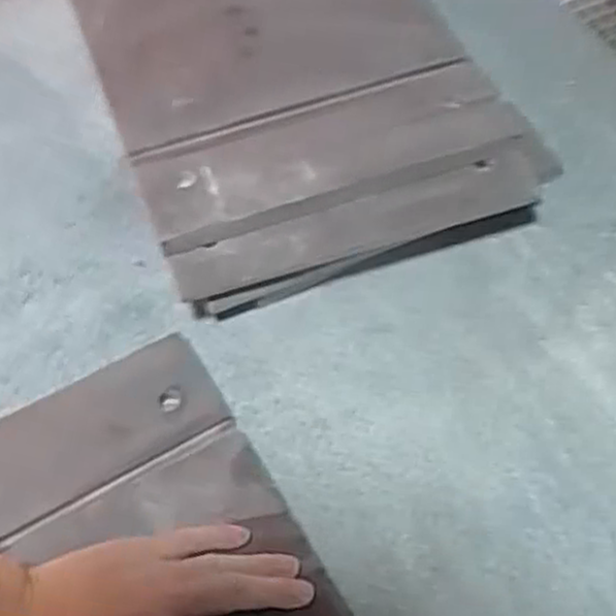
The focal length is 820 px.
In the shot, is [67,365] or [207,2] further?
[207,2]

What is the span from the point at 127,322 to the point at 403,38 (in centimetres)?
33.3

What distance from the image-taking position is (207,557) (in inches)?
19.97

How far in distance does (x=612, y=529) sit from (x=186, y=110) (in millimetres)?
445

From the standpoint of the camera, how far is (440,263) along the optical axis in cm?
67.2

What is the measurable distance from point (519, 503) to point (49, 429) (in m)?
0.332

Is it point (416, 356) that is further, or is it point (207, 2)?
point (207, 2)

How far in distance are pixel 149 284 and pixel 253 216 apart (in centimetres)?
11.4

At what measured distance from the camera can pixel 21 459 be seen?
552 mm

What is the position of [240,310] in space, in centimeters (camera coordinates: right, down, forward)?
(-5.4, 0.1, 63.9)

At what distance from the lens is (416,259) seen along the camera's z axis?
26.54 inches

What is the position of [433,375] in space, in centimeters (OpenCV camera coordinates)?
(9.3, 5.0, 62.2)

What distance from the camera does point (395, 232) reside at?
62.9 cm

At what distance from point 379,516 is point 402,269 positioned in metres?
0.205

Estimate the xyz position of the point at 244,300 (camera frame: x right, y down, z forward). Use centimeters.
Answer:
(-5.0, -0.6, 62.8)

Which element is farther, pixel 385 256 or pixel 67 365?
pixel 385 256

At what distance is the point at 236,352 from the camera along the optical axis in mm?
629

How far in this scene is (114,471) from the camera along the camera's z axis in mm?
554

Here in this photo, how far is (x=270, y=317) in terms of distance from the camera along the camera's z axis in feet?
2.118

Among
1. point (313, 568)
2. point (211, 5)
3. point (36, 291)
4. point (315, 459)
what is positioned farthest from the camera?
point (211, 5)

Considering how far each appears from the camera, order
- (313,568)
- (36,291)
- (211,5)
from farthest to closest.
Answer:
(211,5) → (36,291) → (313,568)

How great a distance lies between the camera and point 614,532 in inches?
22.30

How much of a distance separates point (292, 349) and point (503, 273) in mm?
182
